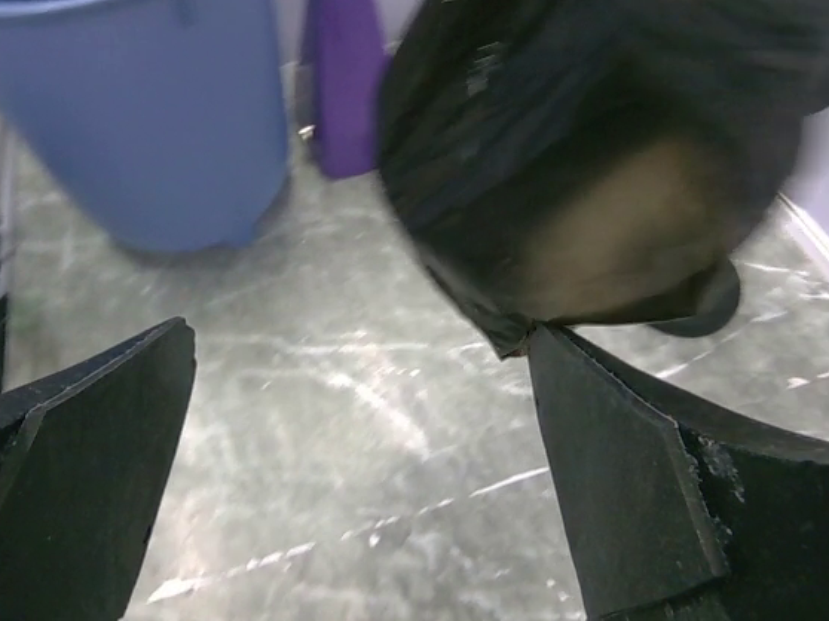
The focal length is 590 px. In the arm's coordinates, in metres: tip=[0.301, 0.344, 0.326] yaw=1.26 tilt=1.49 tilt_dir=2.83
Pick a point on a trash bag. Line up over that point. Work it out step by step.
Trash bag: pixel (605, 77)
Where the gripper would land: (376, 547)
Error right in the picture ≈ 0.047 m
Error up in the picture ≈ 0.019 m
Picture right, in the arm's axes = (cos(yaw), sin(yaw)) = (cos(1.26), sin(1.26)) = (0.306, 0.952)
Picture up, in the arm's axes = (-sin(yaw), cos(yaw)) = (-0.952, 0.306)
Move = error right × picture right + error up × picture up = 0.047 × (0.306, 0.952) + 0.019 × (-0.952, 0.306) = (-0.004, 0.051) m
New position = tip + move = (0.301, 0.344) + (-0.004, 0.051) = (0.297, 0.395) m
Length of the move = √((-0.004)² + 0.051²) = 0.051 m
Already lined up (within 0.02 m)? 0.051 ≥ 0.02, so no
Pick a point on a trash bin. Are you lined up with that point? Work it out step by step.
Trash bin: pixel (113, 27)
Where the gripper would land: (376, 547)
Error right in the picture ≈ -0.138 m
Error up in the picture ≈ 0.208 m
Picture right, in the arm's axes = (cos(yaw), sin(yaw)) = (cos(1.26), sin(1.26)) = (0.306, 0.952)
Picture up, in the arm's axes = (-sin(yaw), cos(yaw)) = (-0.952, 0.306)
Move = error right × picture right + error up × picture up = -0.138 × (0.306, 0.952) + 0.208 × (-0.952, 0.306) = (-0.240, -0.068) m
New position = tip + move = (0.301, 0.344) + (-0.240, -0.068) = (0.061, 0.276) m
Length of the move = √((-0.240)² + (-0.068)²) = 0.249 m
Lined up (within 0.02 m)? 0.249 ≥ 0.02, so no
